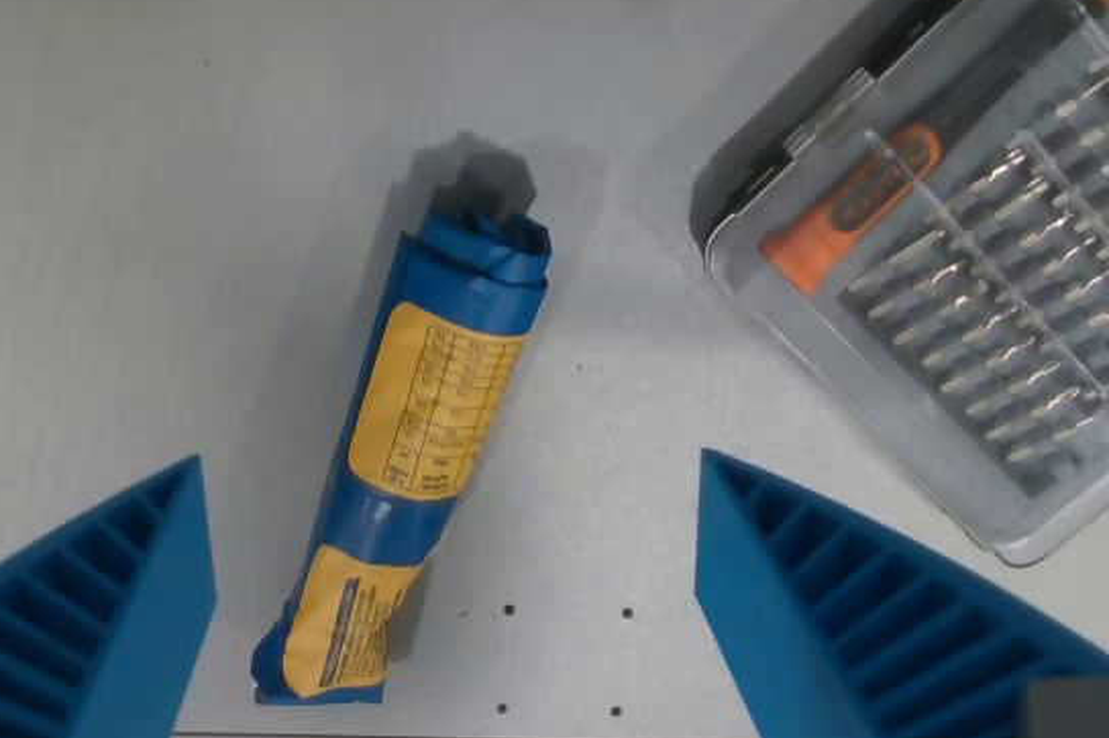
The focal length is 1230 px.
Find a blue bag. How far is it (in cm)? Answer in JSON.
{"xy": [410, 449], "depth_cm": 31.3}
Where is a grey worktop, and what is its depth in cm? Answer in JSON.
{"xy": [70, 235], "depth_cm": 32.1}
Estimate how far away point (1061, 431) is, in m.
0.335
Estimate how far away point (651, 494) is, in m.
0.357
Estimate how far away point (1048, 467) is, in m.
0.342
